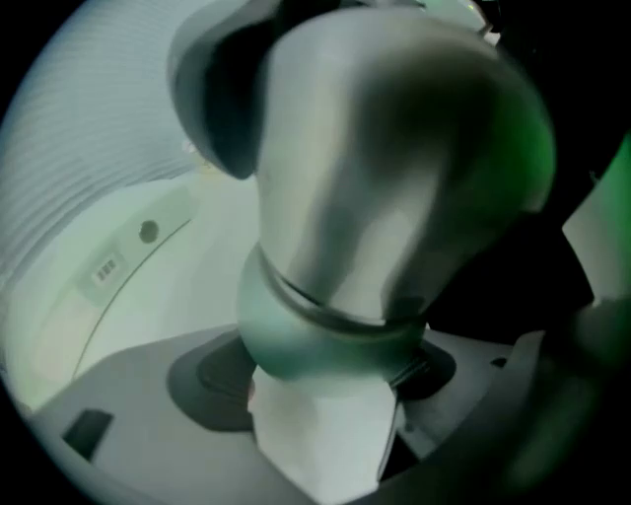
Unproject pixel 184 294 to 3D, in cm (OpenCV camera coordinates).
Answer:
(-12.7, 4.2, 11.3)

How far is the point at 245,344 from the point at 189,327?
0.09 metres

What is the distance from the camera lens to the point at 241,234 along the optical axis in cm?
19.4

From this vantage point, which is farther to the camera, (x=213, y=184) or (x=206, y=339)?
(x=213, y=184)

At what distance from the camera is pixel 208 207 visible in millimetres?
235

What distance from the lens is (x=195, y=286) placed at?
122mm

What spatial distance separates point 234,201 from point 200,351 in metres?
0.29

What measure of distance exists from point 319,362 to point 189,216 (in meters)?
0.27

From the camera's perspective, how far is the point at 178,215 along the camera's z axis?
0.17 metres

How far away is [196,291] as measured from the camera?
0.390ft

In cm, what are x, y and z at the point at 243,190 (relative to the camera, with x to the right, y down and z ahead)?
(-16.9, -13.9, 31.0)

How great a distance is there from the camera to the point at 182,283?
0.394 feet

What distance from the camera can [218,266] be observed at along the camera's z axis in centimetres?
14.6

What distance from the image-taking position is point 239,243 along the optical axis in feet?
0.59

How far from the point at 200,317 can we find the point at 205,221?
16.4cm

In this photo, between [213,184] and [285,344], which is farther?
[213,184]
